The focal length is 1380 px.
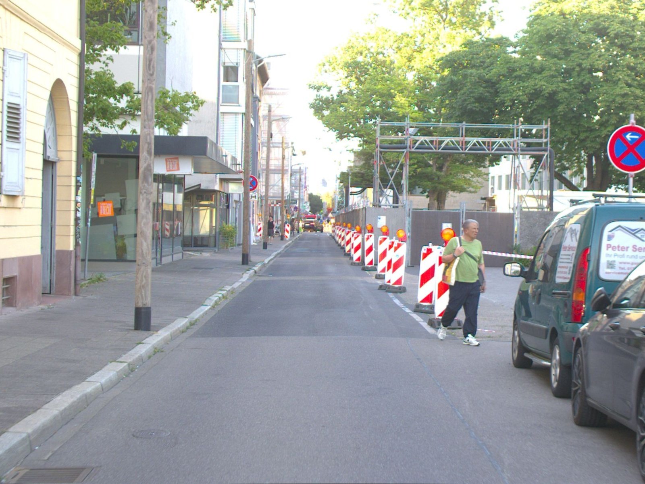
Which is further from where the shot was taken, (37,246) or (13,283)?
(37,246)

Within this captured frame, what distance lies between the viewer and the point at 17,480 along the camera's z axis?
8304 mm

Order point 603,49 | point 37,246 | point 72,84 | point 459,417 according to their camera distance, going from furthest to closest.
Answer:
point 603,49 → point 72,84 → point 37,246 → point 459,417

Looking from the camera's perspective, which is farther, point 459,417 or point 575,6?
point 575,6

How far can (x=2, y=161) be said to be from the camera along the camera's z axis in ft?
61.7

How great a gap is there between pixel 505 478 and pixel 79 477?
2.61 meters

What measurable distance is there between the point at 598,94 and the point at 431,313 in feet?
156

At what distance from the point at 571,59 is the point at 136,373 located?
60.2 m

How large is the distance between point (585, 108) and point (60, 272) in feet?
187

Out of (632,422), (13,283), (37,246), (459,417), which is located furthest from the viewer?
(37,246)

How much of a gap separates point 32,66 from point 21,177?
1614 millimetres

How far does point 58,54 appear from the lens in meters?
22.2

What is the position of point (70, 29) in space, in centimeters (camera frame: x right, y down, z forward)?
(-417, -349, 2288)

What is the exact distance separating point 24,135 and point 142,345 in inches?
193

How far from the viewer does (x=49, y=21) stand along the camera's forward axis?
69.5 feet

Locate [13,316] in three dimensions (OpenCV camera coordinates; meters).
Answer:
(-4.30, 1.03, 19.23)

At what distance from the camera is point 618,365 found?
9597 millimetres

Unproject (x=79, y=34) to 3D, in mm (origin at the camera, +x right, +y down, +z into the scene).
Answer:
(-4186, -3540, 23773)

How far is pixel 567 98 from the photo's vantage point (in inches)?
2768

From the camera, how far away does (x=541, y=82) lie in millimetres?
70208

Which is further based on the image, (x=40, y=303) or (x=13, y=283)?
(x=40, y=303)

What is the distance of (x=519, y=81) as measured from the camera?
70459mm

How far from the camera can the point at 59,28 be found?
2196 centimetres
